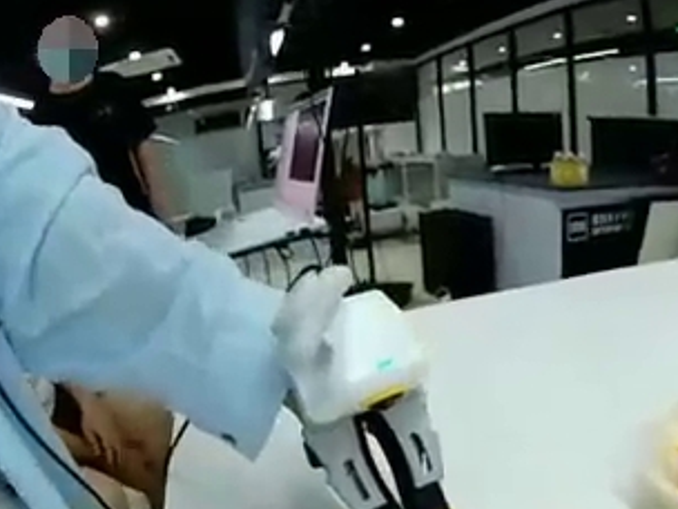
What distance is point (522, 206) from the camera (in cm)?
234.5

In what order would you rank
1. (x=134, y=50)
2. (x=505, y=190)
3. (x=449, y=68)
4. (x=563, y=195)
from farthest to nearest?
(x=449, y=68) → (x=134, y=50) → (x=505, y=190) → (x=563, y=195)

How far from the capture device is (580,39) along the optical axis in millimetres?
3696

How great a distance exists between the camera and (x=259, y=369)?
29.0 cm

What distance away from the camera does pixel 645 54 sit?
9.820 ft

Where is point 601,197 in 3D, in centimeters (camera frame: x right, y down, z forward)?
(127.1, -32.8, 207.6)

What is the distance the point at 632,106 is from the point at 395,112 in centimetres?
213.2

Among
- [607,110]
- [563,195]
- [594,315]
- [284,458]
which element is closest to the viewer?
[284,458]

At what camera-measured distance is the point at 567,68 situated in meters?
3.942

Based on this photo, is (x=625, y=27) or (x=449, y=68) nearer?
(x=625, y=27)

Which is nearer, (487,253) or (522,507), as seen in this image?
(522,507)

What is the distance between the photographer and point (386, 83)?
8.856ft

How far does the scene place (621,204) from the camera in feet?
6.853

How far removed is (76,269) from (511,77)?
211.62 inches

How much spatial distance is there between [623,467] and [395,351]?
0.252m

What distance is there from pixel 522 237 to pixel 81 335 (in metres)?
2.410

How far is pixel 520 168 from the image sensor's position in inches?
114.35

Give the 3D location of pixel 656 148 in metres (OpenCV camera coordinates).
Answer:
(2.194, -0.871, 2.773)

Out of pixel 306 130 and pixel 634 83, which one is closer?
pixel 306 130

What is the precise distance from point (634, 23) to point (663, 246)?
2220 mm

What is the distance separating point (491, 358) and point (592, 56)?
4172mm

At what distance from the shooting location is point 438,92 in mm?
6134

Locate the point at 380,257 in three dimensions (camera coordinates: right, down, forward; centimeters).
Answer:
(35.7, 2.9, 408.9)
